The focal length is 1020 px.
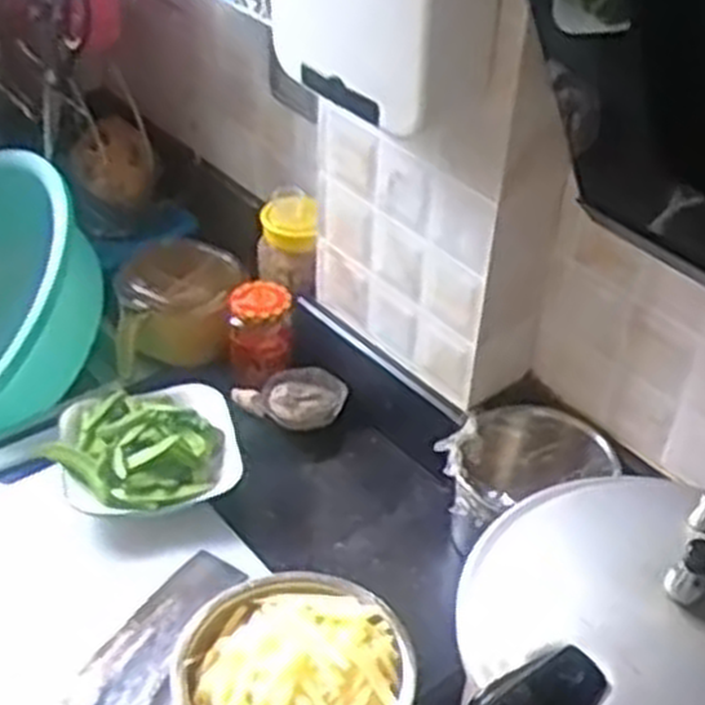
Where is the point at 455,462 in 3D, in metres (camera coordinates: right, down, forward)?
(0.097, 0.105, 0.957)

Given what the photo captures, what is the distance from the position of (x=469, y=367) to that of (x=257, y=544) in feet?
0.914

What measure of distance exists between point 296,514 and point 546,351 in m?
0.306

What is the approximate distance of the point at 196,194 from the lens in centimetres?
134.5

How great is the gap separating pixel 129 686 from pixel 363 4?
57.9 cm

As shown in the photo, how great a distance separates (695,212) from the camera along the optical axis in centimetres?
99.8

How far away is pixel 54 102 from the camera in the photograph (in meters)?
1.181

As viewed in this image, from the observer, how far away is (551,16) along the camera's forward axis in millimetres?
1146

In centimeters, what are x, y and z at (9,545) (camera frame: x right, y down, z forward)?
(-33.1, 18.6, 97.7)

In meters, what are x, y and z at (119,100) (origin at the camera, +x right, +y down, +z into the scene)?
(-0.307, -0.329, 1.404)

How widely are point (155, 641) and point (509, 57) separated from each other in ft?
1.856

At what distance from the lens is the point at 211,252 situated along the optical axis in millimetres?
1215

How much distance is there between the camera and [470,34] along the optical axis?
0.789 meters

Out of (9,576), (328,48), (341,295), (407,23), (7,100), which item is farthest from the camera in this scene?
(7,100)

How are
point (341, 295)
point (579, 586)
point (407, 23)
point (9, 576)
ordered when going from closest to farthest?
point (579, 586), point (407, 23), point (9, 576), point (341, 295)

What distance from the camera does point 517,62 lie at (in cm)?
81.7

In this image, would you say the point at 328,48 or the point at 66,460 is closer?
the point at 328,48

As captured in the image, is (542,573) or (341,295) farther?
(341,295)

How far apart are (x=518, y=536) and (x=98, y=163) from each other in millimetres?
829

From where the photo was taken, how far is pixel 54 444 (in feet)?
3.432

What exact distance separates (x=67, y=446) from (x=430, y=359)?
380 mm

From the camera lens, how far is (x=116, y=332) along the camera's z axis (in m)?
1.159

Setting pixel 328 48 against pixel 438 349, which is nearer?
pixel 328 48
